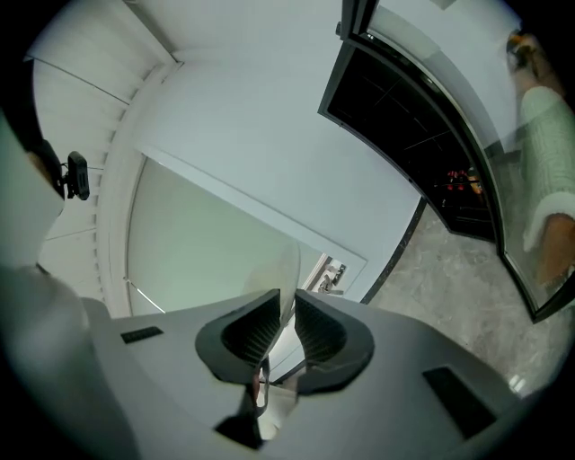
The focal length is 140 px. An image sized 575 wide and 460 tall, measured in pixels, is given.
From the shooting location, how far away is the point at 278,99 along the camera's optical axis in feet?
2.241

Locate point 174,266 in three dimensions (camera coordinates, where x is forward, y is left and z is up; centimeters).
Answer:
(89.1, 90.6, -32.5)

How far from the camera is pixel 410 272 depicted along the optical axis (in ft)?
2.325

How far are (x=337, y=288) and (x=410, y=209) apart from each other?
775 mm

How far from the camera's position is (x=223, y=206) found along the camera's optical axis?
32.35 inches

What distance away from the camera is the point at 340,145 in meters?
0.730

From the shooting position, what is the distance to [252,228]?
83.7 centimetres

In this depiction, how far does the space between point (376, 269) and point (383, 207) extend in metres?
0.437

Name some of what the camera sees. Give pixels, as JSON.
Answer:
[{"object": "fridge", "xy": [409, 121]}]

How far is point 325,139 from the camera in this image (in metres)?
0.727

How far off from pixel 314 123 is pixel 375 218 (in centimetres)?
71.8

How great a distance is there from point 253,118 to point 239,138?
163 mm

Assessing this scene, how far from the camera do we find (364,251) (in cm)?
83.1

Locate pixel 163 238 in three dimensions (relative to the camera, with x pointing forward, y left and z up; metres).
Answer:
(0.862, 0.979, -0.098)

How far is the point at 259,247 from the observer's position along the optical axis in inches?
33.52
